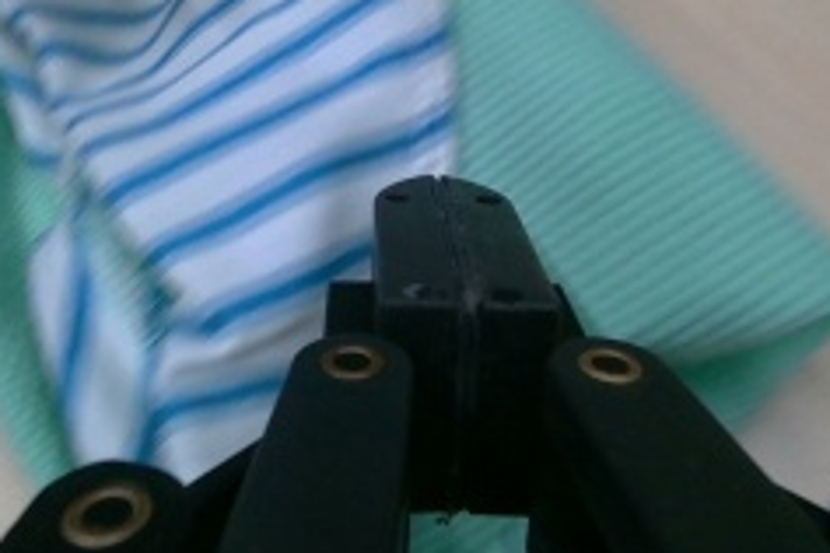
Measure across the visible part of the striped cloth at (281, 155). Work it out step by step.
Actual size ≈ 8.2 cm
Endpoints: (64, 210), (451, 113)
Apparent size = √((451 − 64)² + (210 − 113)²) = 399 px
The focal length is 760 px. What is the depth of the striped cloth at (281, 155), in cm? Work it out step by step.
Depth = focal length × actual size / apparent size = 760 × 8.2 / 399 = 15.6 cm
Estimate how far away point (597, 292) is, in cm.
11.4
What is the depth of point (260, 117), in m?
0.160
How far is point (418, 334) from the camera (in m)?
0.074
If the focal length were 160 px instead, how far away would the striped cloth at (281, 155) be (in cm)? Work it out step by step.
Depth = focal length × actual size / apparent size = 160 × 8.2 / 399 = 3.3 cm
